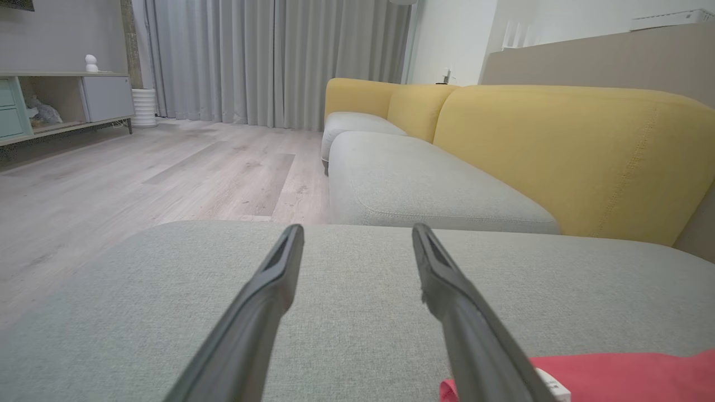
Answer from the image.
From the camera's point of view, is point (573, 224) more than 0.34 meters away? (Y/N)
Y.
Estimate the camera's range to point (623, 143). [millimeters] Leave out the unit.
604
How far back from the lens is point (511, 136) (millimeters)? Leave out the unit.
968
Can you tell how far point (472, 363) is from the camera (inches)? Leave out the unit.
2.4
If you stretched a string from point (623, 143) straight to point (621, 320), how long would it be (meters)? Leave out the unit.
0.539
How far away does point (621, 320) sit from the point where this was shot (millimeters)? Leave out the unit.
281
